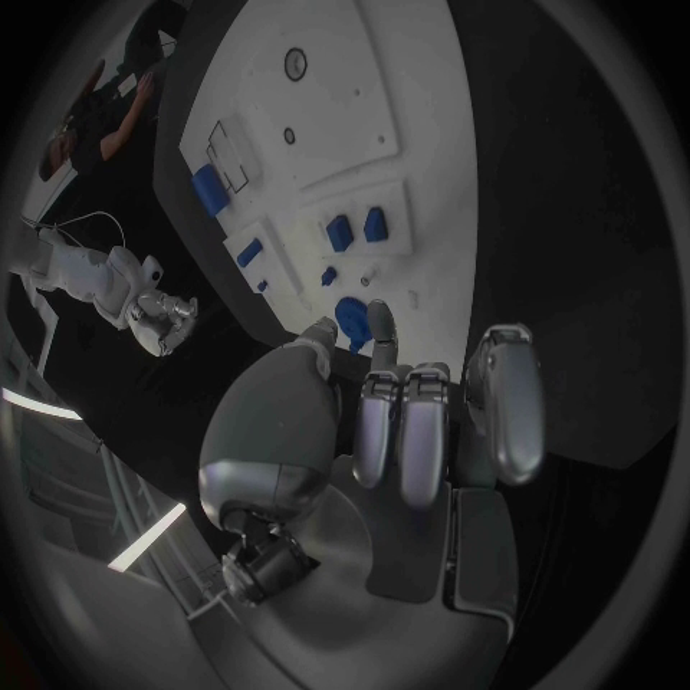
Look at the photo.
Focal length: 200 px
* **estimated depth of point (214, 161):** 16.8 centimetres.
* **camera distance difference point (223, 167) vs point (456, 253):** 3.7 centimetres.
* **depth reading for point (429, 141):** 9.0 centimetres.
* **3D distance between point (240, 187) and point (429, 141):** 19.2 centimetres.
